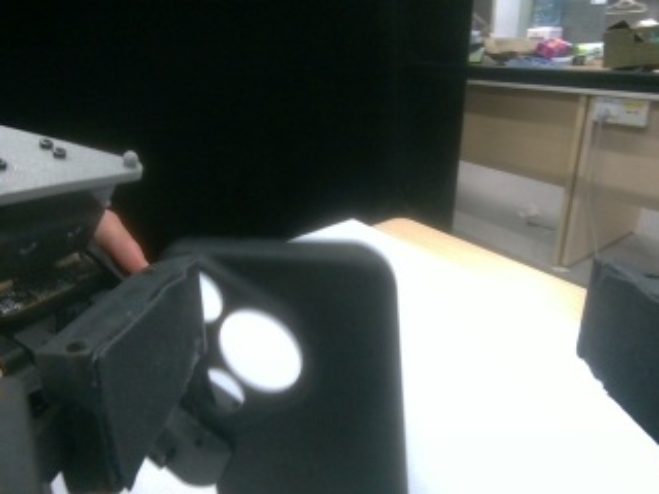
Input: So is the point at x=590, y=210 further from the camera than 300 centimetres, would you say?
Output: No
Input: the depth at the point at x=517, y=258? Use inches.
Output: 73.7
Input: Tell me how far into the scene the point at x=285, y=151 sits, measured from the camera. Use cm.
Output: 141.8
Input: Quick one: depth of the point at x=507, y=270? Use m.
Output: 0.544
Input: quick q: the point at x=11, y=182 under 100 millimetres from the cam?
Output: No
